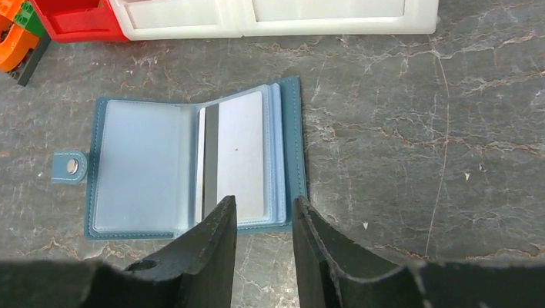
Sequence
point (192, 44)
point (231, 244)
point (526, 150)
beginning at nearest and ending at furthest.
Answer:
point (231, 244) < point (526, 150) < point (192, 44)

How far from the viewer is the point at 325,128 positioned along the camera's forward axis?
0.211 metres

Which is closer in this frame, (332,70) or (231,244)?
(231,244)

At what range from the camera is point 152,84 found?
29.9cm

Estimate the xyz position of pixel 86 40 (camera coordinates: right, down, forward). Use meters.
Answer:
(-0.180, -0.110, 0.321)

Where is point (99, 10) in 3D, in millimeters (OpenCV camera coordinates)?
(-148, -123, 285)

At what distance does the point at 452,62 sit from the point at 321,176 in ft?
0.319

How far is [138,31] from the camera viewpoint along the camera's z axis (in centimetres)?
27.2

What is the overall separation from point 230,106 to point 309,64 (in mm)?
62

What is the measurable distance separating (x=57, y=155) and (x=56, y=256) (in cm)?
13.7

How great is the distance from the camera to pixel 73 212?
303mm

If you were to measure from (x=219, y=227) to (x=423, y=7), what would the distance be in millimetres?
144

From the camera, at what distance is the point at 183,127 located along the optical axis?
24.7 cm

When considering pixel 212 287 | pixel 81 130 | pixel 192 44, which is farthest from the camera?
pixel 81 130

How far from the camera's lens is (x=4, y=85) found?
17.18 inches

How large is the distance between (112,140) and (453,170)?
0.699 ft

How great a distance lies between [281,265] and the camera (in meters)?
0.200

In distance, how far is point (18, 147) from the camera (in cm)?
38.0

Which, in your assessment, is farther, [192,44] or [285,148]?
[192,44]

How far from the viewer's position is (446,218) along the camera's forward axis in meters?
0.168

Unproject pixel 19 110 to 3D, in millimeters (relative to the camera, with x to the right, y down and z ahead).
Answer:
(-309, -54, 401)

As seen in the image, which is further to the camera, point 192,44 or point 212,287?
point 192,44

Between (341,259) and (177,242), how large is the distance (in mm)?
45
